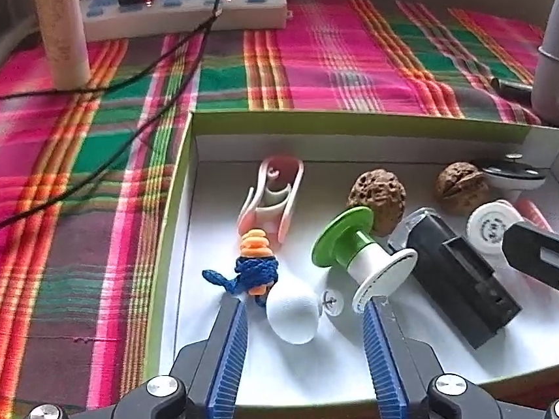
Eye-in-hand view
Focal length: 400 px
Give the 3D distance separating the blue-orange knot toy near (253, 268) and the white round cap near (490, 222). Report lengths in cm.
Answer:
11.2 centimetres.
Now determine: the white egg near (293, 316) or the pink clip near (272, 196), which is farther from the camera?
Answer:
The pink clip.
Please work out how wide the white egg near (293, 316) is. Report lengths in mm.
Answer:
20 millimetres.
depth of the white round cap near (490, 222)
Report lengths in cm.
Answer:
17.7 centimetres.
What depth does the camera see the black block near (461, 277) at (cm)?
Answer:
15.8 centimetres.
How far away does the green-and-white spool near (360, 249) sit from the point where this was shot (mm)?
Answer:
160 millimetres.
